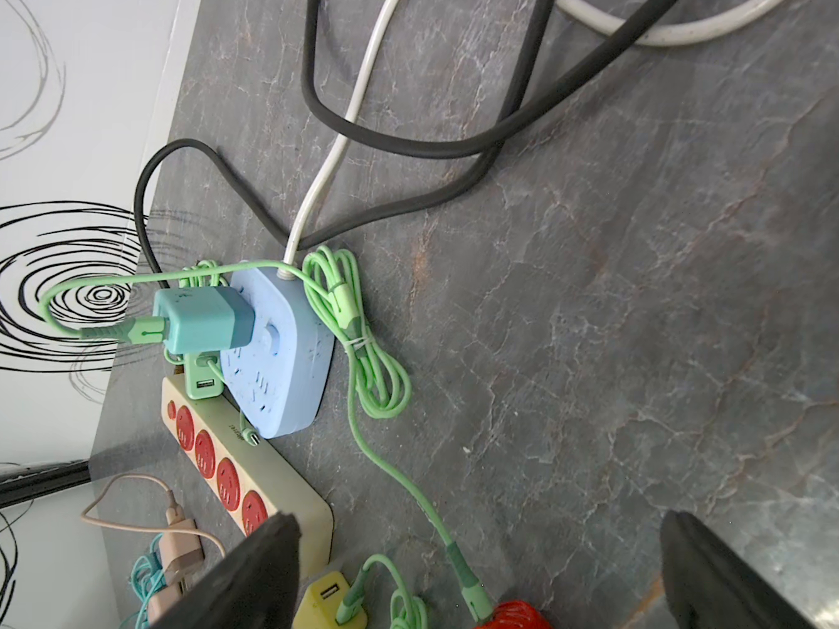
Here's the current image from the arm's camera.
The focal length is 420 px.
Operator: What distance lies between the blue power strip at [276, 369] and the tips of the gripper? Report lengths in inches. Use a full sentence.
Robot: From the end effector fingertips to the blue power strip at [276, 369] it is 8.5 in.
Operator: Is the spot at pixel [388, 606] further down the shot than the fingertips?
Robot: Yes.
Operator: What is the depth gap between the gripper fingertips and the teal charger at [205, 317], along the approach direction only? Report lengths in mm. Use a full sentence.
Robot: In the gripper's forward direction, the gap from the tips to the teal charger at [205, 317] measures 160 mm.
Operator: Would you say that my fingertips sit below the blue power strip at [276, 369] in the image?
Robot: Yes.
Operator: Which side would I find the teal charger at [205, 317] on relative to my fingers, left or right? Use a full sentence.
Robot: The side of the gripper that the teal charger at [205, 317] is on is the left.
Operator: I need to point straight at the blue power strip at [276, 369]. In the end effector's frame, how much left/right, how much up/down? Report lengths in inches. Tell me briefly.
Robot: Move the gripper 5.2 in left and 2.8 in down.
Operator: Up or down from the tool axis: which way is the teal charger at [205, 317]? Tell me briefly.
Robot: Move the gripper down.
